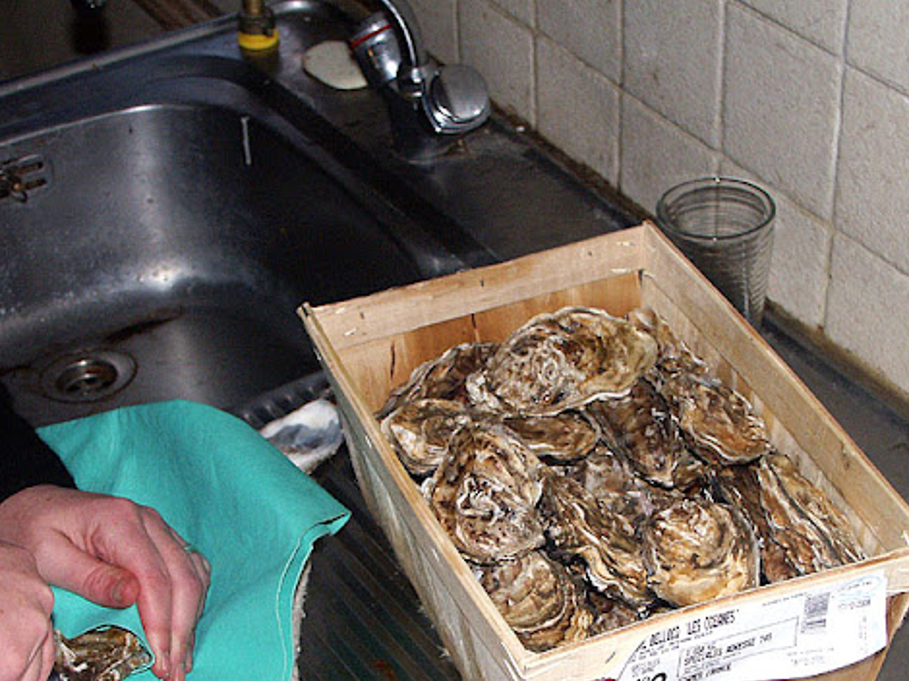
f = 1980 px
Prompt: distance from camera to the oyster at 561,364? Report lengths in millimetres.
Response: Roughly 1159 mm from the viewpoint.

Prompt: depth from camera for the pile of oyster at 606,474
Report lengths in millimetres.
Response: Somewhere near 1136 mm.

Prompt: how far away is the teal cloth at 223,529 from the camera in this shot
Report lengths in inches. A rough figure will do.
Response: Somewhere near 49 in.

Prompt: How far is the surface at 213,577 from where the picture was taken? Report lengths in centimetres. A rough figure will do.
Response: Depth: 122 cm.

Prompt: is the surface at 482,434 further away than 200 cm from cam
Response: No

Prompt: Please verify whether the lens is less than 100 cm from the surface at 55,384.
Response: No

